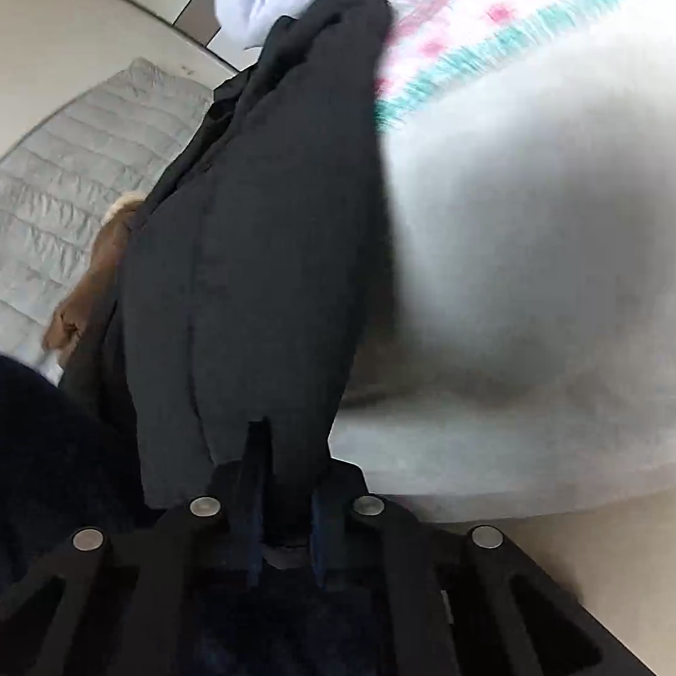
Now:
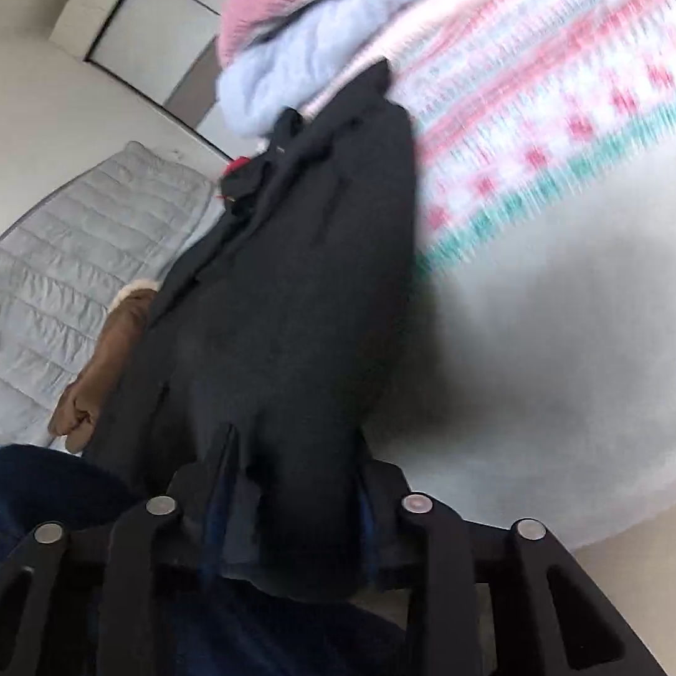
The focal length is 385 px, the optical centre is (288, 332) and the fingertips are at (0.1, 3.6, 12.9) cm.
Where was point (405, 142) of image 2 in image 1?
[377, 32]
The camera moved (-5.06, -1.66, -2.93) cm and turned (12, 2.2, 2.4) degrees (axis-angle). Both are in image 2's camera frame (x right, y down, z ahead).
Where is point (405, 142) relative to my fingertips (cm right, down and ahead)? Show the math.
Same point in image 1: (377, 32)
Lens distortion: noticeable, but triangulation still works here
Corrected for the turn = (377, 32) rotated by (-12, -2.2, -2.4) degrees = (342, 144)
Parallax in x = 342 - 405 = -63 px
Pixels from centre = 342 - 288 = 54 px
Depth = (focal length * move right - pixels from centre * move ahead) / parallax = (385 * (-5.06) - 54 * (-2.93)) / (-63) = (-1948.1 - (-158.22)) / (-63) = -1789.88 / (-63) = 28.4 cm
Right of the camera: about 9.8 cm
Down from the camera: about -15.9 cm
Offset = (right, down, depth) - fingertips = (9.8, -15.9, 28.4) - (0.1, 3.6, 12.9) = (9.7, -19.5, 15.5) cm
Between the fingers? no
